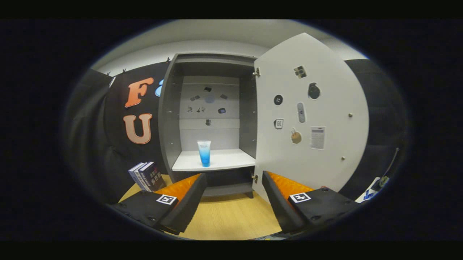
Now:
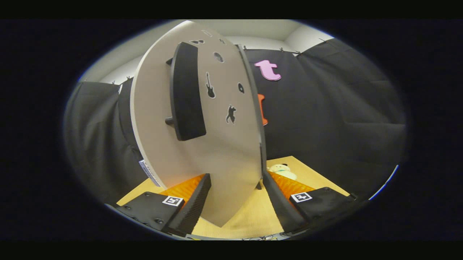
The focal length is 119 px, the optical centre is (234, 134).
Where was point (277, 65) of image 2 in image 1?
hidden
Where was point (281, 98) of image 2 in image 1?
hidden
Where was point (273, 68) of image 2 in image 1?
hidden
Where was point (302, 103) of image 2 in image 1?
hidden
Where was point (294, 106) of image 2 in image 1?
hidden
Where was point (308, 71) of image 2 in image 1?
hidden
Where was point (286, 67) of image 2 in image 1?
hidden
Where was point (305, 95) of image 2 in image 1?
hidden
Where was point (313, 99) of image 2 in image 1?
hidden
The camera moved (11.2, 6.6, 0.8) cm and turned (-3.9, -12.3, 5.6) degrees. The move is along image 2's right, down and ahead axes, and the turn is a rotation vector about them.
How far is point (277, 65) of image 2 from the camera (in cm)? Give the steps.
Same point in image 1: hidden, so can't triangulate
Depth by eye ≈ 83.8 cm
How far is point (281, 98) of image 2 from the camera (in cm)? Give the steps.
Same point in image 1: hidden, so can't triangulate
Depth by eye ≈ 88.4 cm
